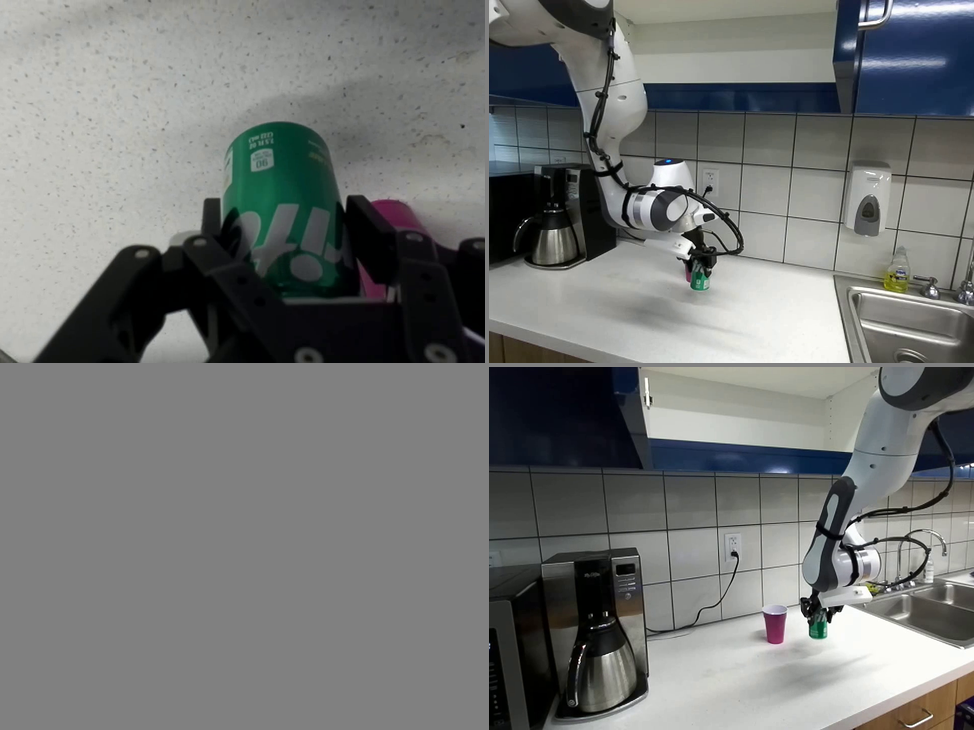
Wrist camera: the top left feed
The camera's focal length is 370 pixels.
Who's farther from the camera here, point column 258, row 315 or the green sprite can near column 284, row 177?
green sprite can near column 284, row 177
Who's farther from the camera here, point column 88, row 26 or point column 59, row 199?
point column 59, row 199
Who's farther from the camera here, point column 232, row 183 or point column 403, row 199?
point column 403, row 199
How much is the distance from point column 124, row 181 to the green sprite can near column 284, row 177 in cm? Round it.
18
